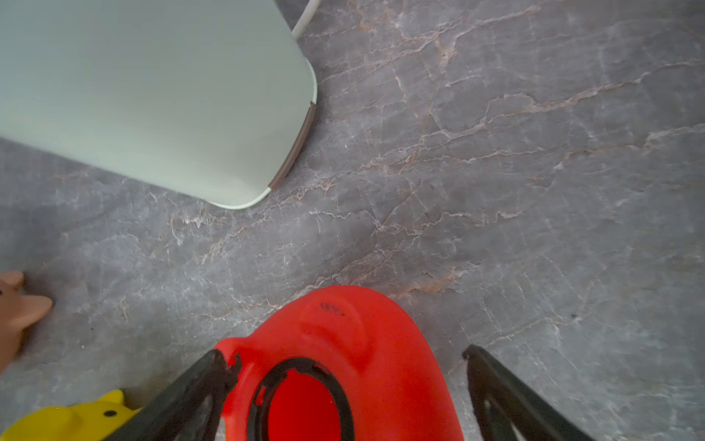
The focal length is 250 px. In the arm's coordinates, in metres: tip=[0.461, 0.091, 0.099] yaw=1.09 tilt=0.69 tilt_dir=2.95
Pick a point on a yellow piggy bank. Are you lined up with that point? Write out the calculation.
Yellow piggy bank: pixel (86, 421)
Going straight down, the gripper lands at: (374, 318)
Offset right in the image: about -0.189 m
Offset up in the image: about -0.062 m
Image right, in the arm's axes = (cos(yaw), sin(yaw)) = (cos(1.09), sin(1.09)) = (0.462, 0.887)
Image up, in the arm's axes = (-sin(yaw), cos(yaw)) = (-0.887, 0.462)
Move = offset right * image right + offset up * image up = -0.189 * (0.462, 0.887) + (-0.062) * (-0.887, 0.462) = (-0.032, -0.196) m
Goal = tip + move = (0.461, 0.091) + (-0.032, -0.196) = (0.429, -0.105) m
Length of the move = sqrt((-0.032)^2 + (-0.196)^2) = 0.199 m
Lined up (within 0.02 m)? 0.199 >= 0.02, so no
